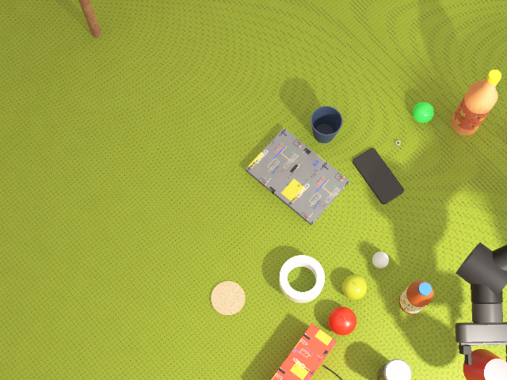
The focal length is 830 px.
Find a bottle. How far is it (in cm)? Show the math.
Location: (416, 297)
Opposite edges: (407, 288), (425, 306)
Apparent size = sqrt((425 - 407)^2 + (306 - 288)^2) = 25 px
Physical size ≈ 5.9 cm
Depth = focal length * physical size / apparent size = 830 * 5.9 / 25 = 195.9 cm
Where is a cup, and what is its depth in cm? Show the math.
Location: (325, 123)
Opposite edges: (326, 106), (326, 142)
Apparent size = 142 - 106 = 36 px
Physical size ≈ 9.7 cm
Depth = focal length * physical size / apparent size = 830 * 9.7 / 36 = 223.6 cm
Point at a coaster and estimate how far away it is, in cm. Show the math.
Location: (227, 298)
Opposite edges: (216, 286), (239, 310)
Apparent size = sqrt((239 - 216)^2 + (310 - 286)^2) = 33 px
Physical size ≈ 8.6 cm
Depth = focal length * physical size / apparent size = 830 * 8.6 / 33 = 216.3 cm
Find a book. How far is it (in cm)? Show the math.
Location: (297, 176)
Opposite edges: (264, 148), (330, 203)
Apparent size = sqrt((330 - 264)^2 + (203 - 148)^2) = 86 px
Physical size ≈ 23.1 cm
Depth = focal length * physical size / apparent size = 830 * 23.1 / 86 = 222.9 cm
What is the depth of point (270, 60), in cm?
233.5
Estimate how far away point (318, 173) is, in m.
2.214
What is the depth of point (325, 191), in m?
2.200
